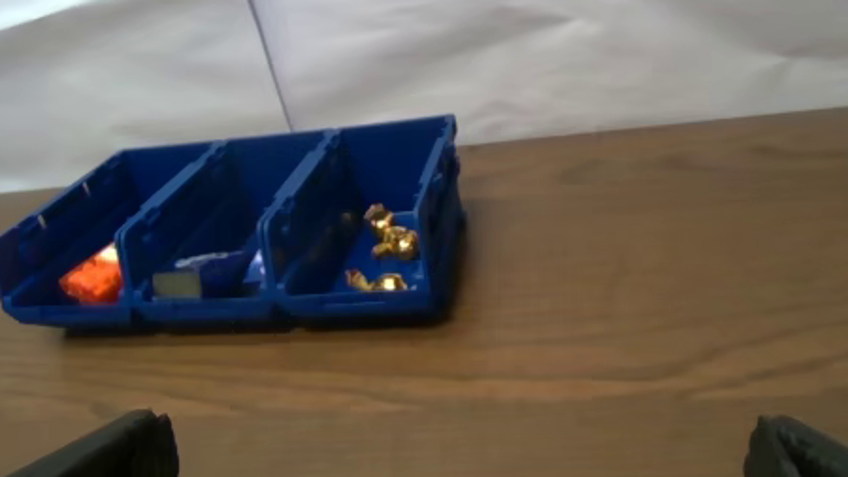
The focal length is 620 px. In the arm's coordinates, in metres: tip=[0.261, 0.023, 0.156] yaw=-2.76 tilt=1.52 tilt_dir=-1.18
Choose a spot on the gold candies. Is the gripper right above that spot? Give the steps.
Gold candies: pixel (385, 246)
Where the gripper would land: below the picture
Error right in the picture ~ -0.095 m
Error up in the picture ~ 0.315 m
Picture right, in the arm's axes = (cos(yaw), sin(yaw)) = (cos(-2.76), sin(-2.76)) = (-0.928, -0.372)
Picture up, in the arm's axes = (-sin(yaw), cos(yaw)) = (0.372, -0.928)
Move = error right * picture right + error up * picture up = -0.095 * (-0.928, -0.372) + 0.315 * (0.372, -0.928) = (0.205, -0.257) m
New position = tip + move = (0.261, 0.023) + (0.205, -0.257) = (0.466, -0.234) m
Distance to move = sqrt(0.205**2 + (-0.257)**2) = 0.329 m
Lined up (within 0.02 m)? 0.329 >= 0.02, so no
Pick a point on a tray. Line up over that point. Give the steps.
Tray: pixel (415, 142)
Where the gripper would land: below the picture
Error right in the picture ~ -0.067 m
Error up in the picture ~ 0.377 m
Picture right, in the arm's axes = (cos(yaw), sin(yaw)) = (cos(-2.76), sin(-2.76)) = (-0.928, -0.372)
Picture up, in the arm's axes = (-sin(yaw), cos(yaw)) = (0.372, -0.928)
Move = error right * picture right + error up * picture up = -0.067 * (-0.928, -0.372) + 0.377 * (0.372, -0.928) = (0.202, -0.325) m
New position = tip + move = (0.261, 0.023) + (0.202, -0.325) = (0.463, -0.302) m
Distance to move = sqrt(0.202**2 + (-0.325)**2) = 0.383 m
Already lined up (within 0.02 m)? 0.383 >= 0.02, so no
